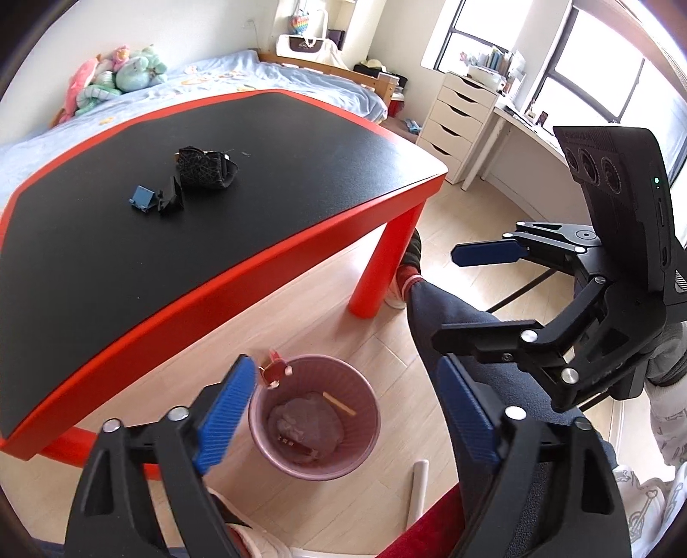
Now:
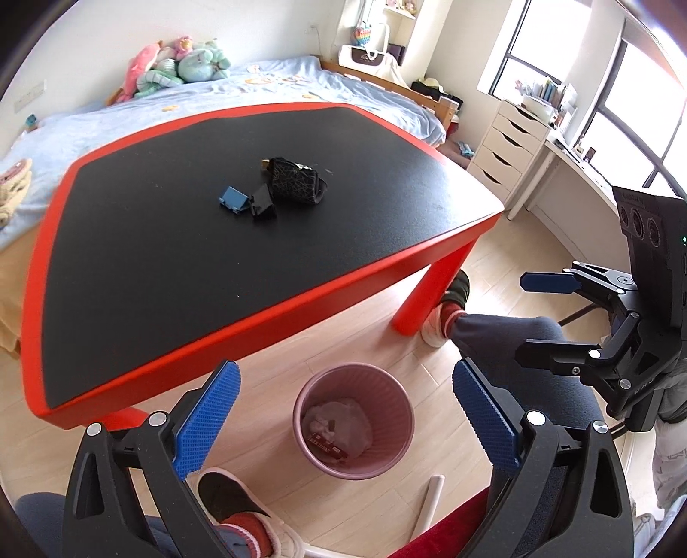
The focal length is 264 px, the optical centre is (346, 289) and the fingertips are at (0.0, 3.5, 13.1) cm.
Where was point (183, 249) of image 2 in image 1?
[96, 257]
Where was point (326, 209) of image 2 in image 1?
[241, 191]
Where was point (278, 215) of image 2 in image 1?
[186, 206]
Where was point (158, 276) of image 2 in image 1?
[76, 288]
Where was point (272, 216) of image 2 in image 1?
[179, 208]
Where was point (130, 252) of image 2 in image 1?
[54, 269]
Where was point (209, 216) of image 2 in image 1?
[123, 220]
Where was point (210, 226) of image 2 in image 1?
[123, 230]
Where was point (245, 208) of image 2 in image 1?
[153, 204]
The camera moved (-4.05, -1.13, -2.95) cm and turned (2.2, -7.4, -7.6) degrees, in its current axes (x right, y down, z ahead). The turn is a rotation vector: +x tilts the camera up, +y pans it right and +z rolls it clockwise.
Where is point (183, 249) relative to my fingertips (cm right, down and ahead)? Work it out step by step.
Match in image 1: (96, 257)
Lens distortion: too large to triangulate
Depth ≈ 20.3 cm
Right of the camera ≈ -14.8 cm
Down from the camera ≈ -3.7 cm
Offset = (right, down, depth) - fingertips = (-14.8, -3.7, 20.3) - (0.0, 3.5, 13.1) = (-14.8, -7.2, 7.2) cm
Would the fingertips close on that exact spot? no
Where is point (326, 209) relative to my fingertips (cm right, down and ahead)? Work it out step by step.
Match in image 1: (241, 191)
Lens distortion: too large to triangulate
Depth ≈ 27.5 cm
Right of the camera ≈ -2.2 cm
Down from the camera ≈ -8.7 cm
Offset = (right, down, depth) - fingertips = (-2.2, -8.7, 27.5) - (0.0, 3.5, 13.1) = (-2.2, -12.2, 14.4) cm
Would the fingertips close on that exact spot? no
